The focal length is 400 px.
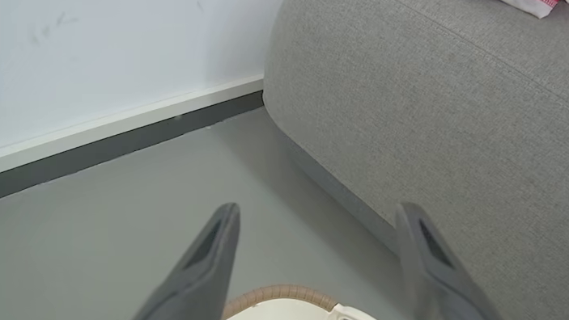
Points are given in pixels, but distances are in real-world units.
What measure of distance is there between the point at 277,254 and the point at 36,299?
10.87 inches

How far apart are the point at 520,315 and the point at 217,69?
523mm

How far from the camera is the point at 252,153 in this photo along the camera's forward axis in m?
0.649

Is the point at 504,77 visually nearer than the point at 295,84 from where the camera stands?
Yes

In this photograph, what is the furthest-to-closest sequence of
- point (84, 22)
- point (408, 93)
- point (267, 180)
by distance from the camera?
point (267, 180)
point (84, 22)
point (408, 93)

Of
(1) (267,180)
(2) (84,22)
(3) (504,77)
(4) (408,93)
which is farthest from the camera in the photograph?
(1) (267,180)

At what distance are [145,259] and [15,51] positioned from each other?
0.263 m

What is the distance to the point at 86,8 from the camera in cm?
45.6

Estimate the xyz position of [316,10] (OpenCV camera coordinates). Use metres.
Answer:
(0.037, -0.163, 0.442)

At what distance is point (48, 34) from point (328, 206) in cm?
40.4

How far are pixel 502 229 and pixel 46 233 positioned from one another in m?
0.509

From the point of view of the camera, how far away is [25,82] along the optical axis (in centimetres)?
45.6

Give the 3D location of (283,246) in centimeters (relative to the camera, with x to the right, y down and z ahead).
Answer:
(0.0, 11.9, 52.7)

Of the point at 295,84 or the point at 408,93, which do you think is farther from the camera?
the point at 295,84

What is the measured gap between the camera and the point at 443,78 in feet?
1.181

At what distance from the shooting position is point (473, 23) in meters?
0.358

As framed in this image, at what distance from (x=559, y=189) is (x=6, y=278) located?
0.561 meters

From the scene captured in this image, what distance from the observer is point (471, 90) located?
34.5cm

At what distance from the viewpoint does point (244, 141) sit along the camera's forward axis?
665 mm

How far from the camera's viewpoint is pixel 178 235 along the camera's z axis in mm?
512

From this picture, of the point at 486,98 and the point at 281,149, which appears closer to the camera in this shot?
the point at 486,98

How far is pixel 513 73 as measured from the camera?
0.329 meters

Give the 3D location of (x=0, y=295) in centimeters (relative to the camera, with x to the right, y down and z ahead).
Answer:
(-30.3, 14.5, 41.8)
